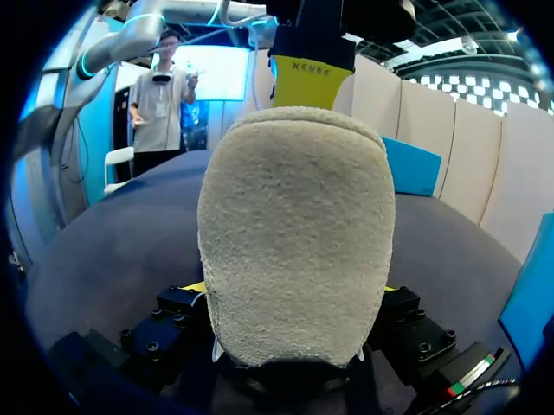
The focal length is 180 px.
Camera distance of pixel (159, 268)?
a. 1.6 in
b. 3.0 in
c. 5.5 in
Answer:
c
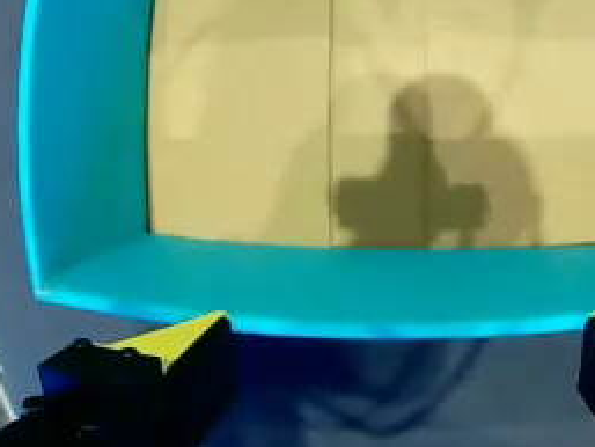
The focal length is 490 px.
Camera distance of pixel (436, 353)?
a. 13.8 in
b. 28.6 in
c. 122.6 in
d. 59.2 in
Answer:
a
